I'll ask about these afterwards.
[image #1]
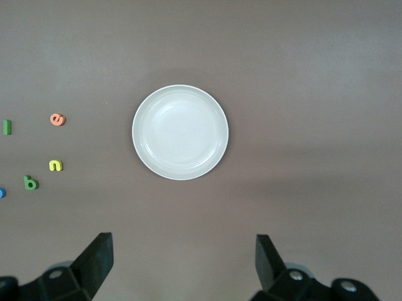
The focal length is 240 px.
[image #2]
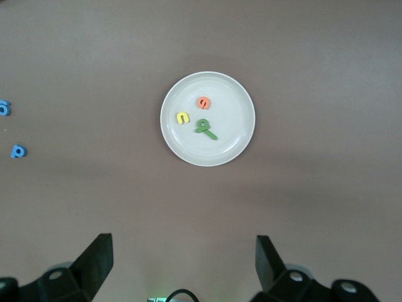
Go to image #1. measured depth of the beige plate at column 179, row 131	0.521 m
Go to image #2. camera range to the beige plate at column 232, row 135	0.534 m
